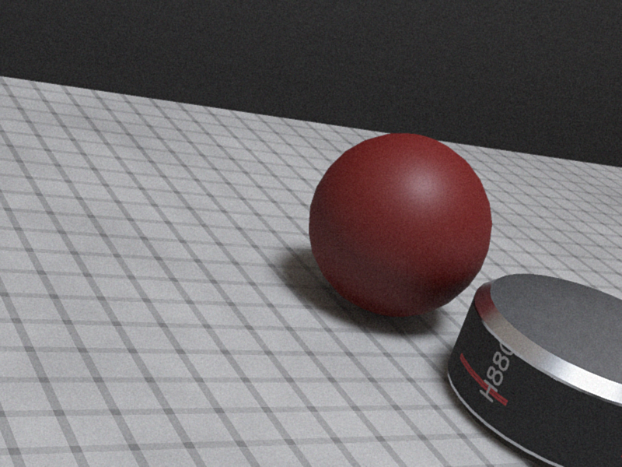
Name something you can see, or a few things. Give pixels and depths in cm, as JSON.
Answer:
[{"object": "ball", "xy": [400, 225], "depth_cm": 36.9}]

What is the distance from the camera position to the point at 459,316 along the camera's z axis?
0.429 m

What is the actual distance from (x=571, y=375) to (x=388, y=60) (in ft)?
1.471

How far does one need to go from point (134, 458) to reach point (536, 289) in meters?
0.162

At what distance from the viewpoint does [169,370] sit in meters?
0.325

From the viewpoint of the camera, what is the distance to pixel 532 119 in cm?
83.0

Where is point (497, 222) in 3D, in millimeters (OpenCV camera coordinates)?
(94, -6, 556)

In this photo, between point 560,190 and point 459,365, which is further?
point 560,190

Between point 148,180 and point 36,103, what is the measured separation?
3.34 inches

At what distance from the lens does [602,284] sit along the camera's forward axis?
0.517 metres

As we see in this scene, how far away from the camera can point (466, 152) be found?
666 mm

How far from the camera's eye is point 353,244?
37.5 cm

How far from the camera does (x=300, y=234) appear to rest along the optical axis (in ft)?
1.501

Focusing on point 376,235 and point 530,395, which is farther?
point 376,235

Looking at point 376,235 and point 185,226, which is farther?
point 185,226

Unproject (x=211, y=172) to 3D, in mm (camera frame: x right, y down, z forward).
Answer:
(-45, -27, 494)

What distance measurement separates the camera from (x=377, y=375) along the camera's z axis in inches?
14.27

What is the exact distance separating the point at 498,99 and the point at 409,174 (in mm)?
452
